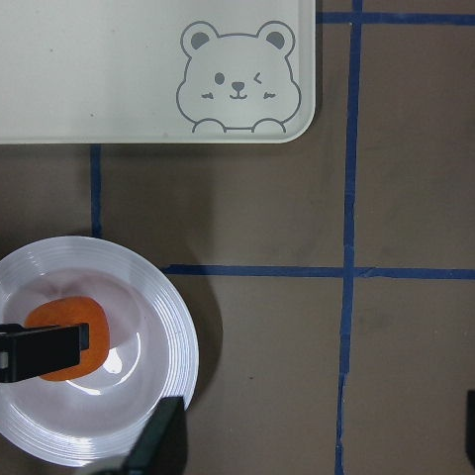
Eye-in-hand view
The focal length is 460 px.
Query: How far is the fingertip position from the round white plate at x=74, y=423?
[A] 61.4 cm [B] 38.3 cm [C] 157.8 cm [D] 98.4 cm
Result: [B]
